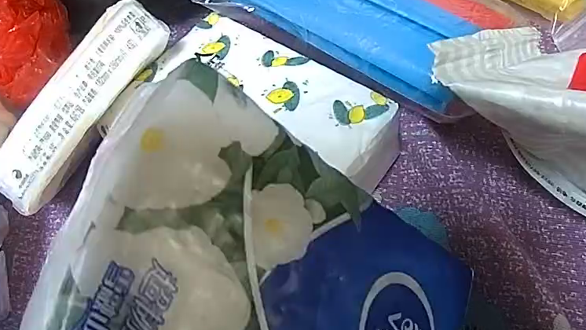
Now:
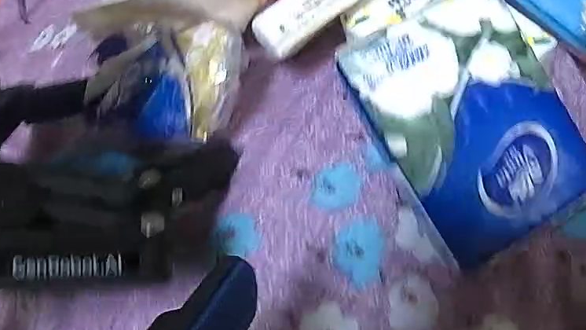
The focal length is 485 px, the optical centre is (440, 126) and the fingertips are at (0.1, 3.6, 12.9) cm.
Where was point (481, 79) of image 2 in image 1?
[278, 262]
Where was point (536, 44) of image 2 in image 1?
[364, 124]
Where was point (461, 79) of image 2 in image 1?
[251, 285]
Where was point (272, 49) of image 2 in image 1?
[18, 203]
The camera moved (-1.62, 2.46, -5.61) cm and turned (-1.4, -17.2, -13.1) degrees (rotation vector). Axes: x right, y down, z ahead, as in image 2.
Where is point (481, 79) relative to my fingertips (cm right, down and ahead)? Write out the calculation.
Match in image 1: (278, 262)
Lens distortion: noticeable, but triangulation still works here
Corrected for the turn = (278, 262) rotated by (1.4, 17.2, 13.1) degrees = (405, 220)
Parallax in y = 220 - 79 = 141 px
Pixels from centre = 220 - 126 = 94 px
Depth = (focal length × move down - pixels from centre × move ahead) / parallax = (485 × 2.46 - 94 × (-5.61)) / 141 = (1193.1 - (-527.34)) / 141 = 1720.44 / 141 = 12.2 cm
Right of the camera = (x - centre x) × depth / focal length = (481 - 440) × 12.2 / 485 = 1.0 cm
Down from the camera = (y - centre y) × depth / focal length = (79 - 126) × 12.2 / 485 = -1.2 cm
Offset = (right, down, depth) - fingertips = (1.0, -1.2, 12.2) - (0.1, 3.6, 12.9) = (0.9, -4.8, -0.7) cm
Would the fingertips close on that exact spot? no
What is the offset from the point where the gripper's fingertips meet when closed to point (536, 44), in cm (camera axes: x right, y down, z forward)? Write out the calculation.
Match in image 1: (364, 124)
Lens distortion: small
Corrected for the turn = (364, 124) rotated by (1.4, 17.2, 13.1) degrees = (513, 112)
Parallax in y = 112 - 44 = 68 px
Pixels from centre = 112 - 126 = -14 px
Depth = (focal length × move down - pixels from centre × move ahead) / parallax = (485 × 2.46 - (-14) × (-5.61)) / 68 = (1193.1 - 78.54) / 68 = 1114.56 / 68 = 16.4 cm
Right of the camera = (x - centre x) × depth / focal length = (536 - 440) × 16.4 / 485 = 3.2 cm
Down from the camera = (y - centre y) × depth / focal length = (44 - 126) × 16.4 / 485 = -2.8 cm
Offset = (right, down, depth) - fingertips = (3.2, -2.8, 16.4) - (0.1, 3.6, 12.9) = (3.1, -6.4, 3.5) cm
Would the fingertips close on that exact spot? no
